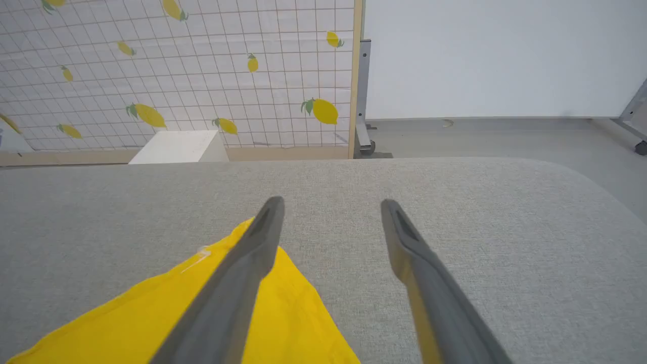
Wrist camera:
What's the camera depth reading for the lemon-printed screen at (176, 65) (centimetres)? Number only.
71.8

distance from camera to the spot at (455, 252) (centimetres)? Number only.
24.5

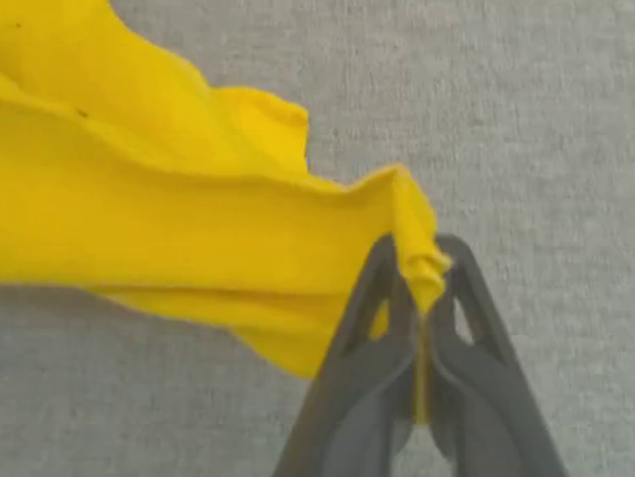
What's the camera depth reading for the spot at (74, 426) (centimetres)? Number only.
15.4

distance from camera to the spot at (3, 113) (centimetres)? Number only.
15.8

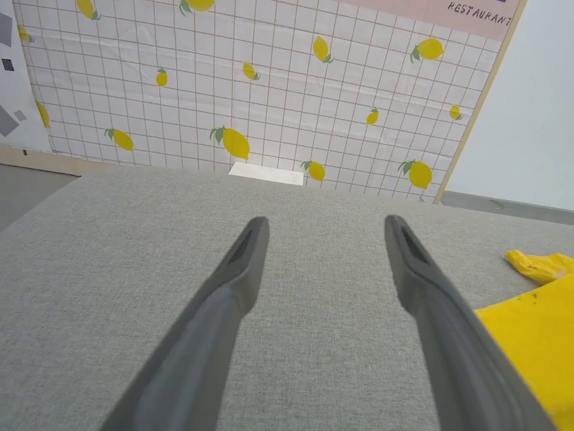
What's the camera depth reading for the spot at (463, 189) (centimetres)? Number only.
113.5

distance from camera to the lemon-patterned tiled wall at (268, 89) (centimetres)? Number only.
79.7

